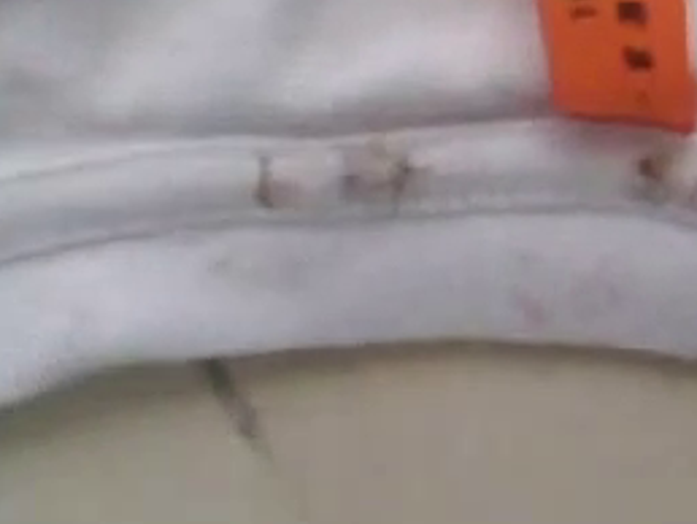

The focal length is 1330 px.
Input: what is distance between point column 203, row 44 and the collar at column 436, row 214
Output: 30 mm
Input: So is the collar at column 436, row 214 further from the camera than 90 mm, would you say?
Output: yes
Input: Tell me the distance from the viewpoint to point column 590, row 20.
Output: 127 mm
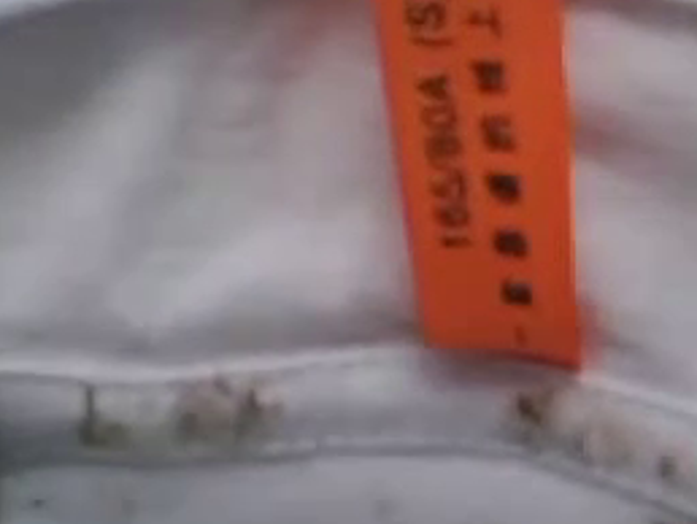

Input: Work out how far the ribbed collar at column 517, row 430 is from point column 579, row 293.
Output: 15 mm
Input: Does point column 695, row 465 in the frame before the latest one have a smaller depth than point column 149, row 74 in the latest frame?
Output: no
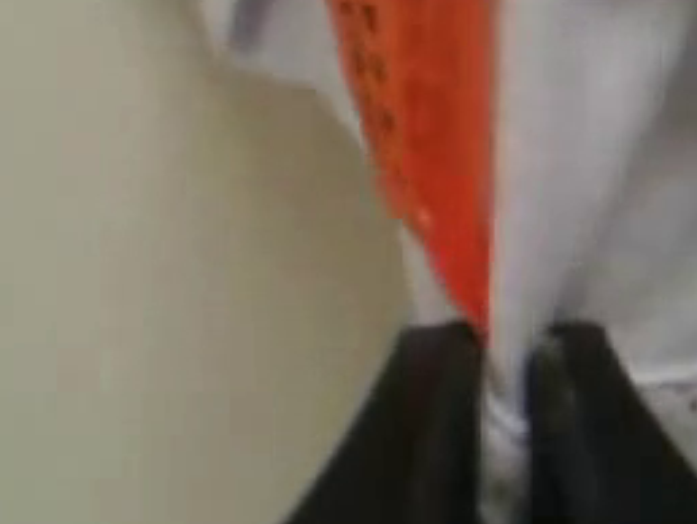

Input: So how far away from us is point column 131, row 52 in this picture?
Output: 254 mm
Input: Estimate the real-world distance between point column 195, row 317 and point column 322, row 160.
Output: 48 mm
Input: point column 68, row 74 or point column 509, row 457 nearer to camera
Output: point column 509, row 457
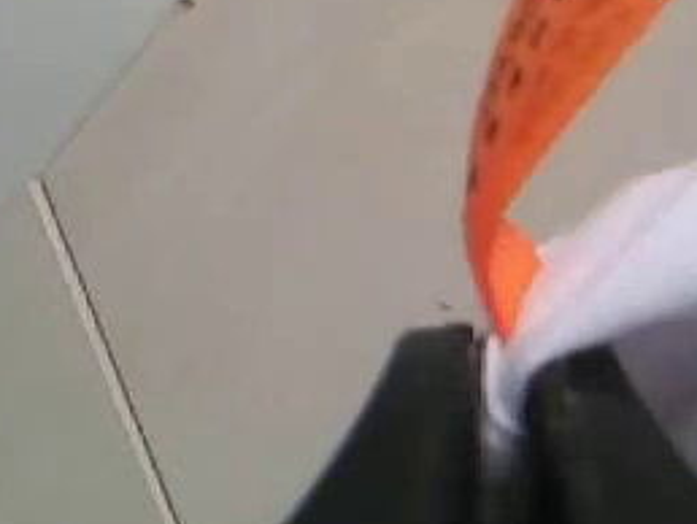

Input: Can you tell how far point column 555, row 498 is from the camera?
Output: 91 mm
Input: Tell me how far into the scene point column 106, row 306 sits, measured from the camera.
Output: 619 mm
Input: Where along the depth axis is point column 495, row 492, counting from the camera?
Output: 104 mm
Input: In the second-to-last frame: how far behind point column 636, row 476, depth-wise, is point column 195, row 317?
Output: 184 mm
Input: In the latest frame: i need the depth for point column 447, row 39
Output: 494 mm
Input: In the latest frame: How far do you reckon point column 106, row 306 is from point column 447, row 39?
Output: 216 mm
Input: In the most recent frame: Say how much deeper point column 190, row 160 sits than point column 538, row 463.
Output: 493 mm
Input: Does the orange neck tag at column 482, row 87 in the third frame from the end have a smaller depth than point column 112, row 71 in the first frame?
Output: yes
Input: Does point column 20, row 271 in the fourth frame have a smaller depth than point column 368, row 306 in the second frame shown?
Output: no
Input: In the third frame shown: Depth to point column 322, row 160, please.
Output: 246 mm
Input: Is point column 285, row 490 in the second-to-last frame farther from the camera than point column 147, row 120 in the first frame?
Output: yes
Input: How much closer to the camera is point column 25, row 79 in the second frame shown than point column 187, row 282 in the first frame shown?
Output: 32 mm
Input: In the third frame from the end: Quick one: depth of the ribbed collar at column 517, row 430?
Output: 125 mm
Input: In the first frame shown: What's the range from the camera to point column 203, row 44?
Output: 139 mm
